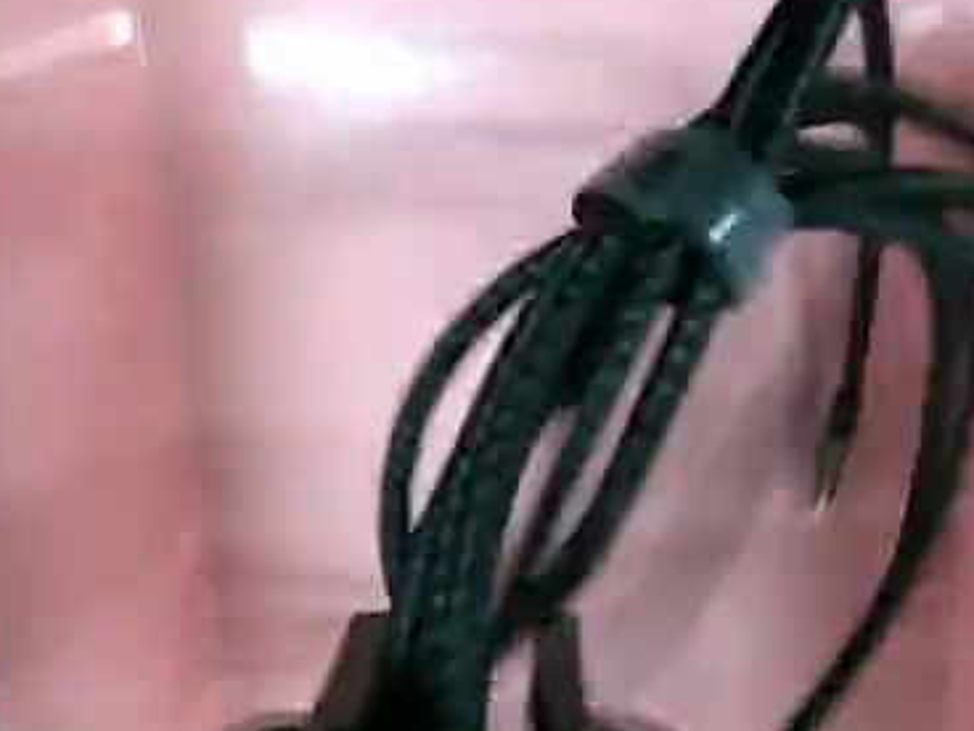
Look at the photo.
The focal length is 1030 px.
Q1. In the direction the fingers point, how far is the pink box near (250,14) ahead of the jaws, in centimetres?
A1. Approx. 10.4 cm.

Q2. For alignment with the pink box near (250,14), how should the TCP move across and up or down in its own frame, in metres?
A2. The gripper should go 0.059 m left and 0.115 m up.

